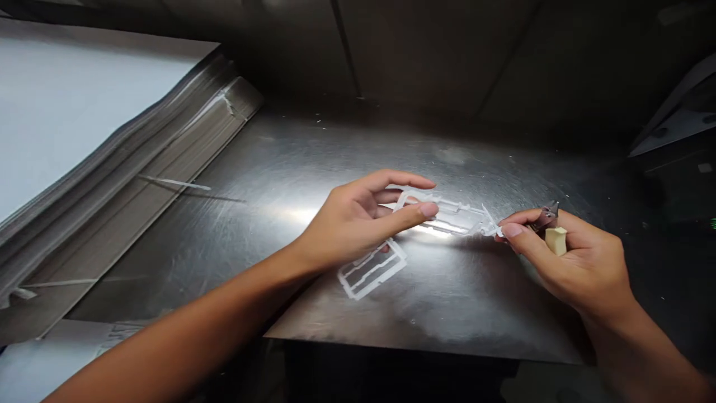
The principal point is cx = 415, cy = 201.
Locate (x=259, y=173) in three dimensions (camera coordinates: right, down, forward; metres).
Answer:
(-0.254, -0.060, 0.289)

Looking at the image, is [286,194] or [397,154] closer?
[286,194]

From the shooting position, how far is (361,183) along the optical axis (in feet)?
0.494

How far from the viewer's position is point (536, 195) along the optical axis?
31.9cm

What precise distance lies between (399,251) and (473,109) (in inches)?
15.99

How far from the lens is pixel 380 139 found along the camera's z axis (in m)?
0.337

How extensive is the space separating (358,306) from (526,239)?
0.219 m

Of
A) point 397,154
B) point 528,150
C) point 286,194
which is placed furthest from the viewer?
point 528,150

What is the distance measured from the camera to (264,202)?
0.268 m

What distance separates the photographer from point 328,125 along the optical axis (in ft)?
1.125

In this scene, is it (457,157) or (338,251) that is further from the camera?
(457,157)

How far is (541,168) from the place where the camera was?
1.144 feet

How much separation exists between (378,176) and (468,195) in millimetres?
191

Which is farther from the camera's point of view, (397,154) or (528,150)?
(528,150)

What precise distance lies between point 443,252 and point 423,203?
147 mm

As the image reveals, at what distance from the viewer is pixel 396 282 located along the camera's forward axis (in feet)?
0.766

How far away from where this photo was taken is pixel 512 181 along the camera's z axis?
32.6 centimetres

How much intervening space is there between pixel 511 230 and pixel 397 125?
1.071 ft

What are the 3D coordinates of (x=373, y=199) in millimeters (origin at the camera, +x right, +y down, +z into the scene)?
(-42, -2, 177)

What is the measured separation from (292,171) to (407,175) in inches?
9.47

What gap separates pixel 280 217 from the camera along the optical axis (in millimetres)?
260

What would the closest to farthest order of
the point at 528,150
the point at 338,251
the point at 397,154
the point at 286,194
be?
the point at 338,251 < the point at 286,194 < the point at 397,154 < the point at 528,150

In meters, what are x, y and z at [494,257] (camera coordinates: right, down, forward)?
(0.116, 0.111, 0.263)
